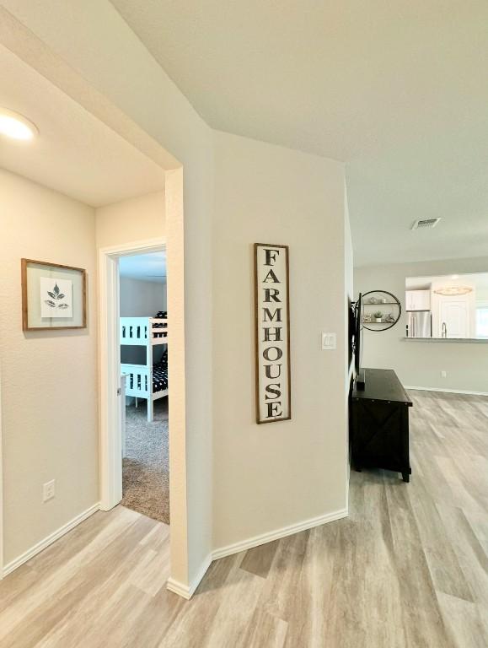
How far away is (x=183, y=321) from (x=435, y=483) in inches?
103

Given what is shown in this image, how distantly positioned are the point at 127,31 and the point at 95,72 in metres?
0.28

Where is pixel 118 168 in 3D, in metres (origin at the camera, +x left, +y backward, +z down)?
(0.73, -1.59, -0.90)

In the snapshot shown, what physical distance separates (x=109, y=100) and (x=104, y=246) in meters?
1.31

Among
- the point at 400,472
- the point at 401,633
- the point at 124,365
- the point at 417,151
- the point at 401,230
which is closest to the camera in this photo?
the point at 401,633

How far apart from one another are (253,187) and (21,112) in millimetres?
1116

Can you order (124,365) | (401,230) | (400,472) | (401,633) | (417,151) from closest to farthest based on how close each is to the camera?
(401,633), (417,151), (400,472), (401,230), (124,365)

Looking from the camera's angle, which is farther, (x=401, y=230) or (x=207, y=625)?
(x=401, y=230)

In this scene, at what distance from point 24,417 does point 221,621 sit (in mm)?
1508

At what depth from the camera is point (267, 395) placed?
5.48ft

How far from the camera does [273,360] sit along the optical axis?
1681 mm

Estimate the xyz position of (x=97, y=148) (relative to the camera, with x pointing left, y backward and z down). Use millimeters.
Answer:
(756, -1414, -906)

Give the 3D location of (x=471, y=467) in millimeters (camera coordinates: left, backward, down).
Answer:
(-2185, -2633, 1372)

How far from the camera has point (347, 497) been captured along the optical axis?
6.70ft

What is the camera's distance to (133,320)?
4.44 metres

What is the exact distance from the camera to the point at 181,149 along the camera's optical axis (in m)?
1.29

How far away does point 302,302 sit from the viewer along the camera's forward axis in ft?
5.82

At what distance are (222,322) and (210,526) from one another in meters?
1.18

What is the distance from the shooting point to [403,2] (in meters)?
0.92

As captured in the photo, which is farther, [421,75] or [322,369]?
[322,369]

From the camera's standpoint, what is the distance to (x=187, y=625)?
1249 mm

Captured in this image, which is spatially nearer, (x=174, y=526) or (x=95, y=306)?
(x=174, y=526)

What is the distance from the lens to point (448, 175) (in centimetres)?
209
